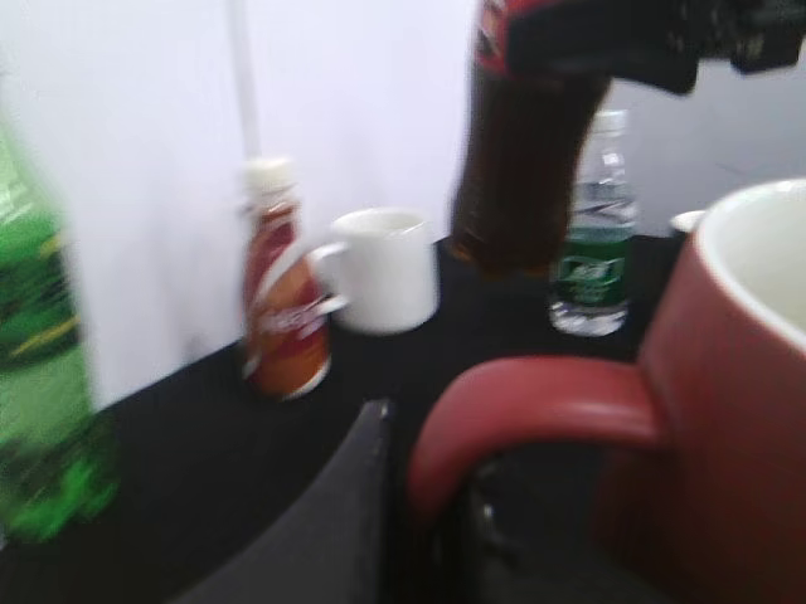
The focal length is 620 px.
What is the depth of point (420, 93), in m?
0.687
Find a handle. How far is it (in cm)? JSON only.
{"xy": [334, 302], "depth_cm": 51.7}
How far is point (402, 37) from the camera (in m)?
0.647
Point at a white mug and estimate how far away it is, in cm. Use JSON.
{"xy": [379, 267], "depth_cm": 50.3}
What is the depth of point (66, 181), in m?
0.391
